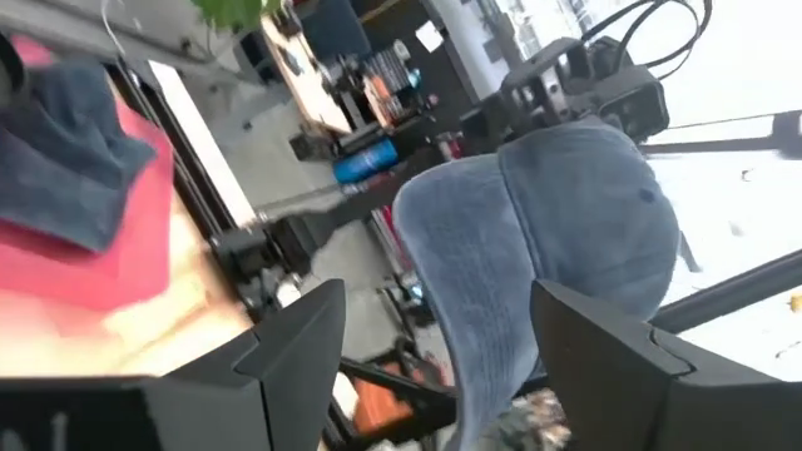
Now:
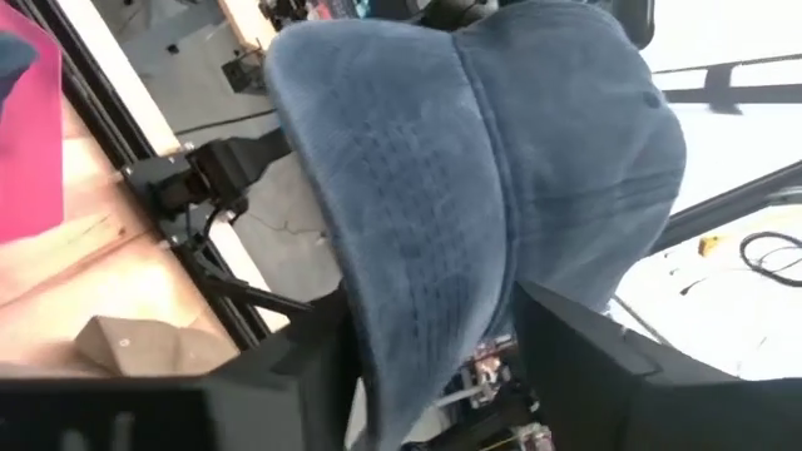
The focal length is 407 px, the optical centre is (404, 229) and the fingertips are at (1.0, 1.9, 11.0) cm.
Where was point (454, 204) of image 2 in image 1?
[501, 290]
